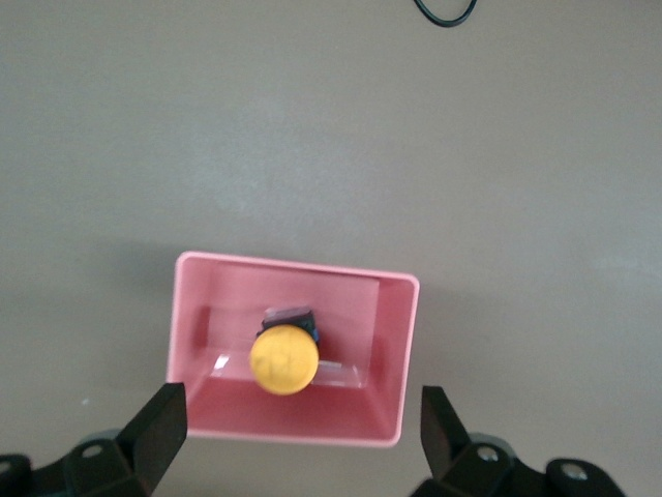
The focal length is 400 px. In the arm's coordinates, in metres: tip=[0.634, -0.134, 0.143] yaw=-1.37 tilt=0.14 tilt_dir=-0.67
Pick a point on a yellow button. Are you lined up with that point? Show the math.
Yellow button: at (283, 352)
Where the gripper would land: (301, 352)
Offset right in the image ~ -0.010 m
Offset up in the image ~ 0.000 m
Image right, in the arm's axes = (cos(yaw), sin(yaw)) = (cos(-1.37), sin(-1.37)) = (0.199, -0.980)
Image up, in the arm's axes = (-sin(yaw), cos(yaw)) = (0.980, 0.199)
Move = offset right * image right + offset up * image up = -0.010 * (0.199, -0.980) + 0.000 * (0.980, 0.199) = (-0.002, 0.010) m
Goal = tip + move = (0.634, -0.134) + (-0.002, 0.010) = (0.632, -0.124) m
Length of the move = sqrt((-0.002)**2 + 0.010**2) = 0.010 m
Lined up (within 0.02 m)? 0.010 < 0.02, so yes
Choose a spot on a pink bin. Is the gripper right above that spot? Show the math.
Pink bin: at (350, 406)
Where the gripper would land: (301, 352)
Offset right in the image ~ 0.037 m
Offset up in the image ~ -0.060 m
Image right, in the arm's axes = (cos(yaw), sin(yaw)) = (cos(-1.37), sin(-1.37)) = (0.199, -0.980)
Image up, in the arm's axes = (-sin(yaw), cos(yaw)) = (0.980, 0.199)
Move = offset right * image right + offset up * image up = 0.037 * (0.199, -0.980) + (-0.060) * (0.980, 0.199) = (-0.051, -0.048) m
Goal = tip + move = (0.634, -0.134) + (-0.051, -0.048) = (0.583, -0.182) m
Length of the move = sqrt((-0.051)**2 + (-0.048)**2) = 0.070 m
Lined up (within 0.02 m)? 0.070 >= 0.02, so no
